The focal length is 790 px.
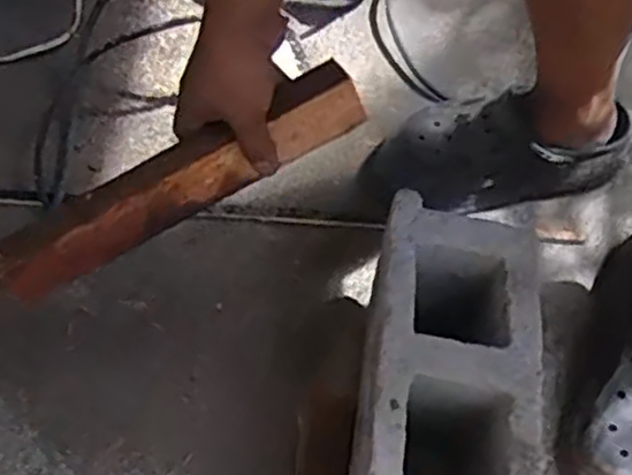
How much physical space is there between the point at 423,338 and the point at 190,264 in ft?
1.008

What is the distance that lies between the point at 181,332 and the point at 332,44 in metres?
0.405

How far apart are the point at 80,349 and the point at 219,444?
16.3 cm

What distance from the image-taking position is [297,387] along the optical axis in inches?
29.85

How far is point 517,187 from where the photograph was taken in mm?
859

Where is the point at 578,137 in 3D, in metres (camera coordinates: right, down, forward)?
(0.269, -0.102, 0.828)

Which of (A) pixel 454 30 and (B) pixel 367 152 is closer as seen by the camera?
(B) pixel 367 152

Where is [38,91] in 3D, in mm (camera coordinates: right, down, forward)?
(-309, -163, 872)

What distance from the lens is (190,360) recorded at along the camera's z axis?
76.5 centimetres

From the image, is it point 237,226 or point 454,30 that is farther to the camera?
point 454,30

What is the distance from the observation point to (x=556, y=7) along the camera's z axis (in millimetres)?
640

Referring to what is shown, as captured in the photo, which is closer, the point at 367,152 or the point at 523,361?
the point at 523,361

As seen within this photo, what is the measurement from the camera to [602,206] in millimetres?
872

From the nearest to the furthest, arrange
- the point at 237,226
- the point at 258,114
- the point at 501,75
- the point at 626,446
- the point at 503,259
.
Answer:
the point at 258,114
the point at 503,259
the point at 626,446
the point at 237,226
the point at 501,75

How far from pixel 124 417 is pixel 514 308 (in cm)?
36.9

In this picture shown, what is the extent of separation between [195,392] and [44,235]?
22.5 cm

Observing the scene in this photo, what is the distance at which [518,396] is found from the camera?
0.574 meters

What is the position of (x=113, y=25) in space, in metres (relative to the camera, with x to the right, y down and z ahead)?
(-0.238, -0.248, 0.923)

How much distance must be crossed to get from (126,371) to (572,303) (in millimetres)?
465

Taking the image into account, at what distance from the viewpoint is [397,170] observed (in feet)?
2.766

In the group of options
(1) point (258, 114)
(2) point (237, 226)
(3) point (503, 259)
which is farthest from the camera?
(2) point (237, 226)

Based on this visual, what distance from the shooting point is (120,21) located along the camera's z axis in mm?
930

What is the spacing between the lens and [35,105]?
867mm
